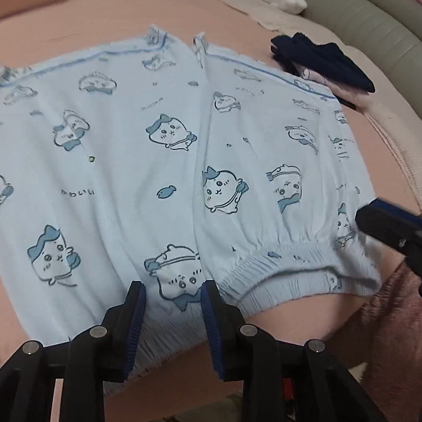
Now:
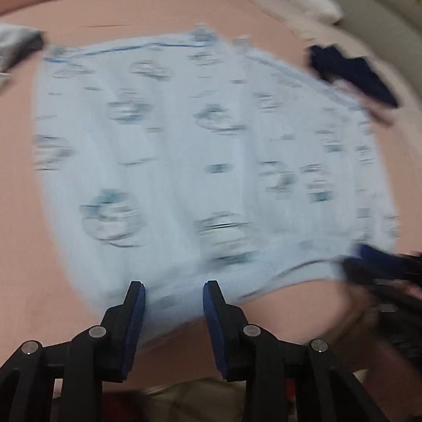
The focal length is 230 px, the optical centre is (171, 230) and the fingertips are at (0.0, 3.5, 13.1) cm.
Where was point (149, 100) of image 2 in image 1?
[97, 119]
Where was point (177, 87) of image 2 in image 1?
[127, 100]
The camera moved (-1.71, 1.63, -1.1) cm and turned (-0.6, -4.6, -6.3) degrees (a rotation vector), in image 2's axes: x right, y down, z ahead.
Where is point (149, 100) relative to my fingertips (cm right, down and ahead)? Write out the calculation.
Match in image 1: (97, 119)
Lens distortion: too large to triangulate
Estimated depth ≈ 17.5 cm
Right of the camera ≈ -1.9 cm
Down from the camera ≈ -11.2 cm
From the fingertips = (right, down, depth) - fingertips = (-1.9, -11.2, 17.5) - (0.0, 3.5, 13.1) = (-1.9, -14.7, 4.4) cm
Between the fingers? no
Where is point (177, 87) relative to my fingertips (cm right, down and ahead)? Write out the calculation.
Match in image 1: (127, 100)
Lens distortion: too large to triangulate
Estimated depth ≈ 18.7 cm
Right of the camera ≈ 0.5 cm
Down from the camera ≈ -13.5 cm
From the fingertips = (right, down, depth) - fingertips = (0.5, -13.5, 18.7) - (0.0, 3.5, 13.1) = (0.5, -17.0, 5.6) cm
Between the fingers? no
